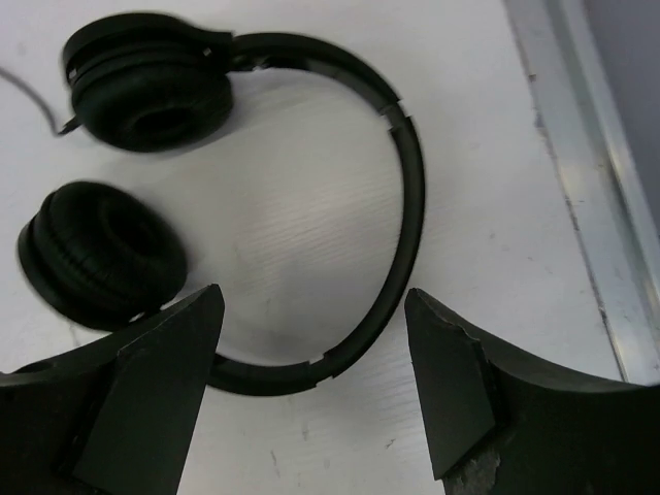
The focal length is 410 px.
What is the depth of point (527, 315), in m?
0.210
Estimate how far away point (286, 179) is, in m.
0.216
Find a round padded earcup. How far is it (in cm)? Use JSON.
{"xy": [106, 252], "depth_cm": 16.7}
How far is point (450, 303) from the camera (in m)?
0.213
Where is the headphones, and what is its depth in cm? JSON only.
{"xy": [147, 79], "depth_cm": 15.8}
